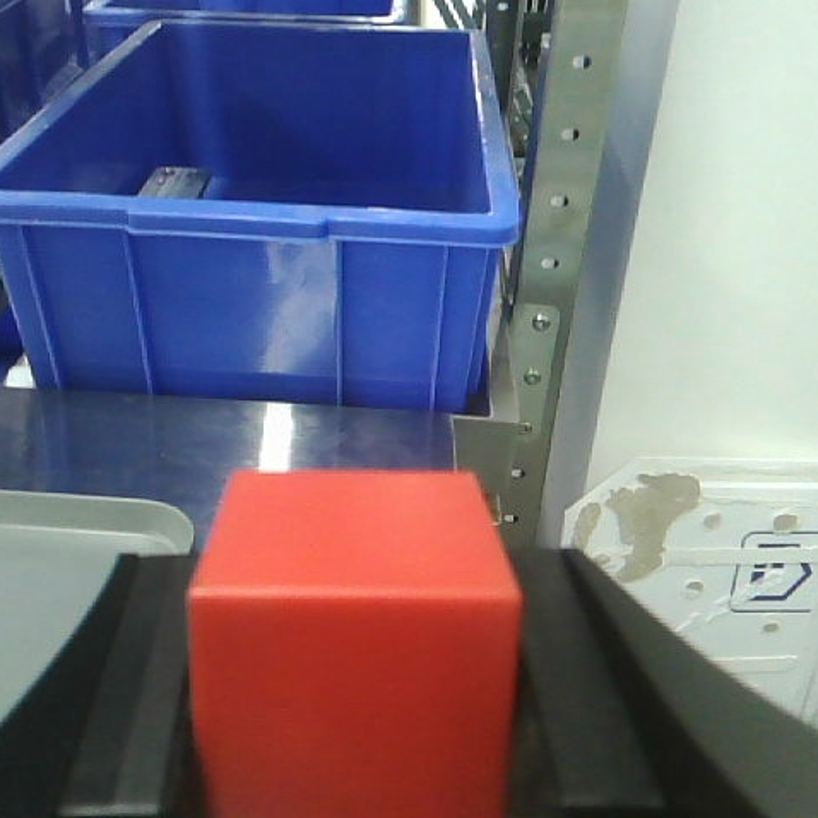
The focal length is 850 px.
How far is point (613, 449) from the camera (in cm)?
82.2
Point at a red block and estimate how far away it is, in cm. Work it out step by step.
Location: (356, 603)
Edges: (190, 644), (515, 644)
Size in pixels = 515 - 190 = 325 px
Real size: about 3.2 cm
Distance from the camera = focal length * real size / size in pixels = 850 * 3.2 / 325 = 8.4 cm
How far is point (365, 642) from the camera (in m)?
0.083
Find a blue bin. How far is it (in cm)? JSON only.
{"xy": [326, 274], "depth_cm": 53.5}
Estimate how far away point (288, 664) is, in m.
0.083
